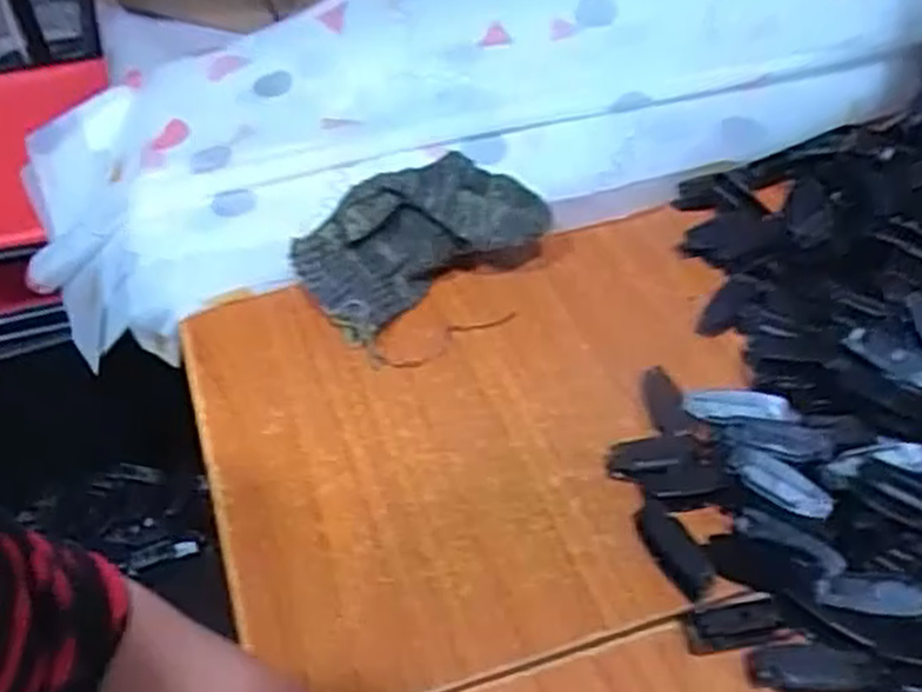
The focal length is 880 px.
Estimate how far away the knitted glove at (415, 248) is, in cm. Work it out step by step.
Opposite edges: (309, 295), (516, 179)
True size ≈ 14.4 cm
Apparent size = √((516 − 309)² + (295 − 179)²) = 237 px
Depth = focal length × true size ÷ apparent size = 880 × 14.4 ÷ 237 = 53.5 cm
